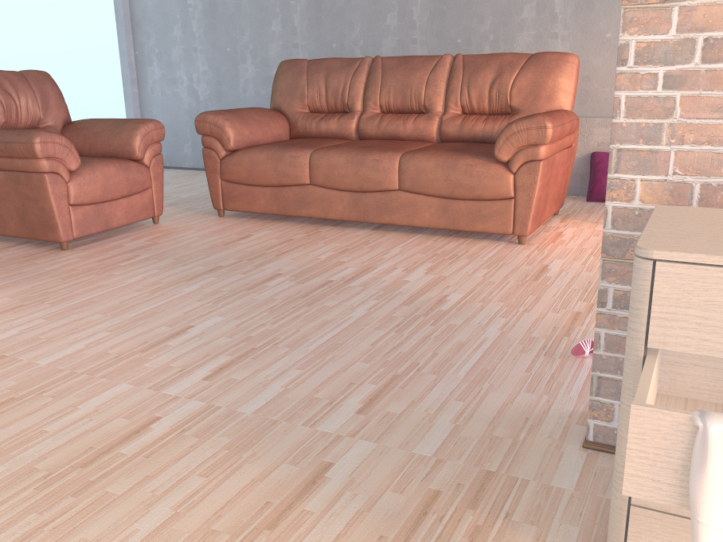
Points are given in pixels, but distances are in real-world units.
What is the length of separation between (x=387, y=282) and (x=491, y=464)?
148 cm

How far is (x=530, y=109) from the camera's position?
4099 millimetres

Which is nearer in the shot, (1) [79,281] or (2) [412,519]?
(2) [412,519]

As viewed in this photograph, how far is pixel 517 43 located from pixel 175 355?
3767 mm

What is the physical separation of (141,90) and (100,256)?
11.9 ft

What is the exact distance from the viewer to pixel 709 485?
0.91 meters

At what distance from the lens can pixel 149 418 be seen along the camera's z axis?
1885mm

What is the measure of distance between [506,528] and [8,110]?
3740mm

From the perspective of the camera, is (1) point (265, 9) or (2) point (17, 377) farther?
(1) point (265, 9)

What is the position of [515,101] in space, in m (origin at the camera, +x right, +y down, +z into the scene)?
(0.90, -0.99, 4.14)

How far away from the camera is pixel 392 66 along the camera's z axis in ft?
14.8

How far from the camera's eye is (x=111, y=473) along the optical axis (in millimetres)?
1627

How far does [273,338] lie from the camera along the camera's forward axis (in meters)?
2.43

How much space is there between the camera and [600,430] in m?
1.68

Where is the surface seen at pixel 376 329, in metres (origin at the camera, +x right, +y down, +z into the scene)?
(0.05, 0.21, 2.50)

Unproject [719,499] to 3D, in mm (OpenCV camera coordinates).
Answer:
(462, 295, 913)

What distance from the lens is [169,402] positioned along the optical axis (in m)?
1.97

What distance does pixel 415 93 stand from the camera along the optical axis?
4.40 m

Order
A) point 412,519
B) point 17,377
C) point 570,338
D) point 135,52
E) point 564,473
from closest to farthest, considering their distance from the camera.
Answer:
point 412,519 < point 564,473 < point 17,377 < point 570,338 < point 135,52

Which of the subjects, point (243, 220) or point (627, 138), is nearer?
point (627, 138)

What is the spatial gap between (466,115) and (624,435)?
335 cm

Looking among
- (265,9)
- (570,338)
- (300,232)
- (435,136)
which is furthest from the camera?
(265,9)

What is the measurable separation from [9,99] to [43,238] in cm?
92
